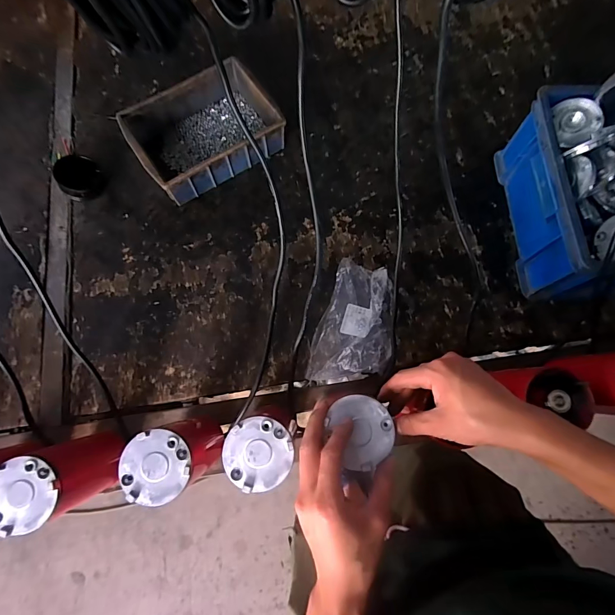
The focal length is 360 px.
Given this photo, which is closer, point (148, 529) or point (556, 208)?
point (556, 208)

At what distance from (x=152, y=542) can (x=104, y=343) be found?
3.352 feet

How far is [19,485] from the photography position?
380 mm

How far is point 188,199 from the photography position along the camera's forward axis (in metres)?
0.648

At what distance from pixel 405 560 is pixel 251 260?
0.476m

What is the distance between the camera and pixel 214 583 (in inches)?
46.95

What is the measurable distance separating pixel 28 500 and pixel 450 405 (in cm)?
44.1

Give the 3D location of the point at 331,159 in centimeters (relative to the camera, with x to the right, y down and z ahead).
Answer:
(4.5, -28.0, 68.7)

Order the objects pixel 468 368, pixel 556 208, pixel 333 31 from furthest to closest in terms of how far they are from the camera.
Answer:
pixel 333 31
pixel 556 208
pixel 468 368

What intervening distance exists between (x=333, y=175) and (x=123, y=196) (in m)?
0.386

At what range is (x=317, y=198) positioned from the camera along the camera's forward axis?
65.6 cm

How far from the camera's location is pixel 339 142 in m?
0.697

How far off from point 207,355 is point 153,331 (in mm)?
100

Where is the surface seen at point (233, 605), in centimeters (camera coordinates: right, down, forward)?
(-24.5, 99.0, 120.3)

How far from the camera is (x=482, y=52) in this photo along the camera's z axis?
766 millimetres

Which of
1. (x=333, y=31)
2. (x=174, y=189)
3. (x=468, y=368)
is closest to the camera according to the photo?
(x=468, y=368)

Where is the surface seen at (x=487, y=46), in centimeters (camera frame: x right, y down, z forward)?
(38.2, -55.2, 76.7)

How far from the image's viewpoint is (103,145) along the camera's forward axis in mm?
698

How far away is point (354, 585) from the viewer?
315mm

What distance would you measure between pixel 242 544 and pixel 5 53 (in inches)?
58.28

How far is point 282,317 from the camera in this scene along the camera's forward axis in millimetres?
601

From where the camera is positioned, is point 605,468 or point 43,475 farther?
point 43,475

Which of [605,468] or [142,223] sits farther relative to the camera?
[142,223]
